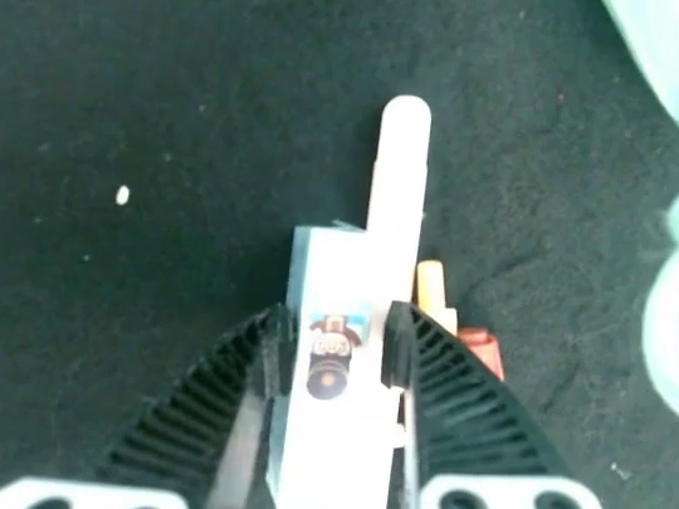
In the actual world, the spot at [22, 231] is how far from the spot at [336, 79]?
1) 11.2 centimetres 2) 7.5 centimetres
2
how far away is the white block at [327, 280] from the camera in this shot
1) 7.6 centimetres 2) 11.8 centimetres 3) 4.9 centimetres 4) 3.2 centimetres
2
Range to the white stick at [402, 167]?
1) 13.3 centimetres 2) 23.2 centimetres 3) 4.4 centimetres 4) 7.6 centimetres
1
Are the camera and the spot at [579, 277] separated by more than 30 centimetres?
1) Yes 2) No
2
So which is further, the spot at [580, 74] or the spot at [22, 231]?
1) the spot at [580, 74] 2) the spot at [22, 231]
1
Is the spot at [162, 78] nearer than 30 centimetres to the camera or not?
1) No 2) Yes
2
